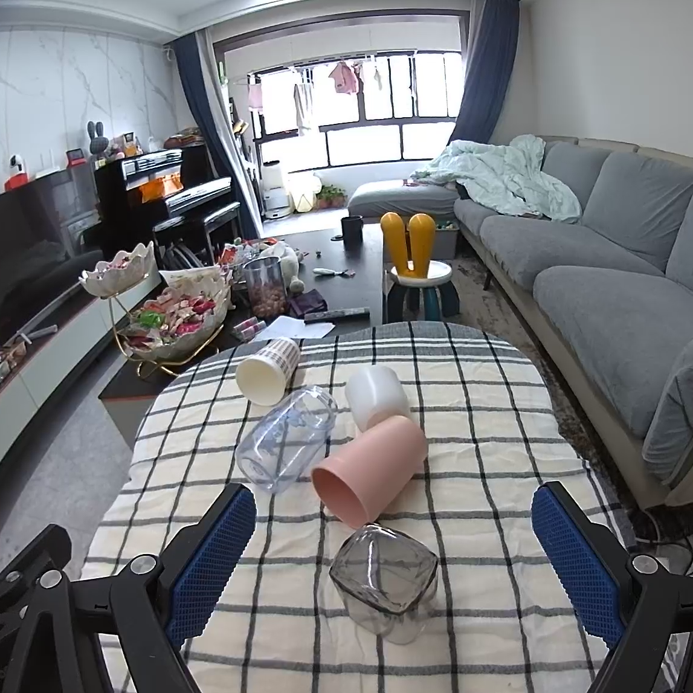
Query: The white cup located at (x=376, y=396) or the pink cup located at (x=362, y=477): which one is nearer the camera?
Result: the pink cup
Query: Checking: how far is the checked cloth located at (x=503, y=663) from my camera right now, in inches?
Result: 8.7in
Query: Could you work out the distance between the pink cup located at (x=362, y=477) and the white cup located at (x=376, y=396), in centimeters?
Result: 11.9cm
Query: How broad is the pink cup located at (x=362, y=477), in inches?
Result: 2.5in
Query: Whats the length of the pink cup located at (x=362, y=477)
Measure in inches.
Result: 4.7in
